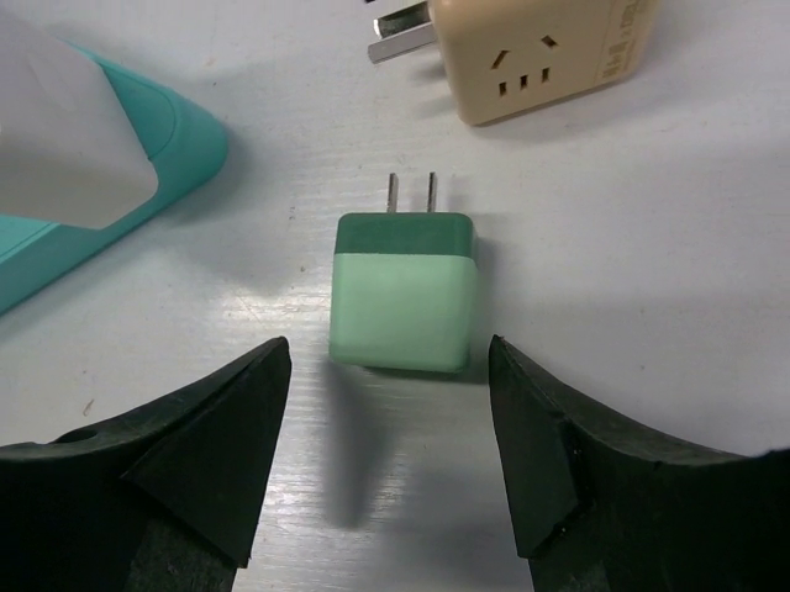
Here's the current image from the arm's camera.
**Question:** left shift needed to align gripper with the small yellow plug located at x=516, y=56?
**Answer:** no

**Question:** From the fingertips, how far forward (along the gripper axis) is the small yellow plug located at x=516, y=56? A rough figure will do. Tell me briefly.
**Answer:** Estimated 0.05 m.

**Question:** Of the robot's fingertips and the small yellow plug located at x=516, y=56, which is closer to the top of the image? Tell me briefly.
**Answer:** The small yellow plug located at x=516, y=56 is closer to the top edge than the robot's fingertips.

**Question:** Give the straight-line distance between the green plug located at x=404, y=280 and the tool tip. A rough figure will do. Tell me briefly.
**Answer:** About 0.03 m from the green plug located at x=404, y=280.

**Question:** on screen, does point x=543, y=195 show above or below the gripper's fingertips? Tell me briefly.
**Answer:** In the image, point x=543, y=195 is above the gripper's fingertips.

